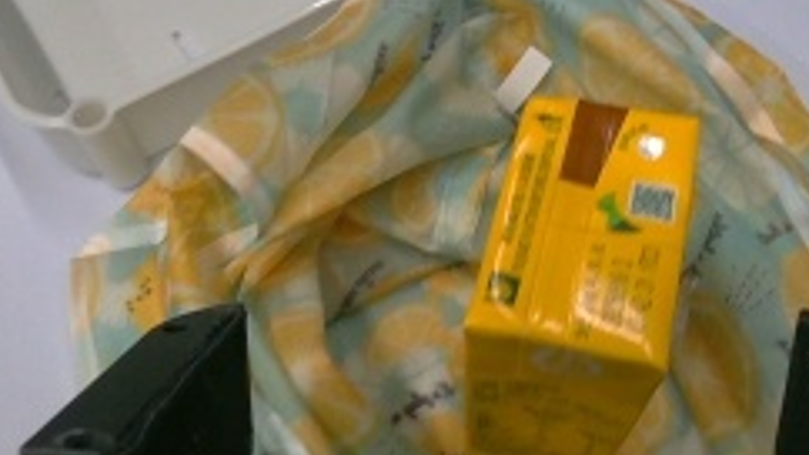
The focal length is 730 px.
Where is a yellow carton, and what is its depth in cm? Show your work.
Pixel: (580, 272)
Edge pixels: (478, 281), (673, 310)
Apparent span = sqrt((673 - 478)^2 + (310 - 281)^2) = 197 px
Physical span ≈ 3.9 cm
Distance from the camera = focal length * physical span / apparent span = 730 * 3.9 / 197 = 14.5 cm
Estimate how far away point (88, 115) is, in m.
0.259
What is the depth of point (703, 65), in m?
0.257
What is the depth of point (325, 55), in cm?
22.6
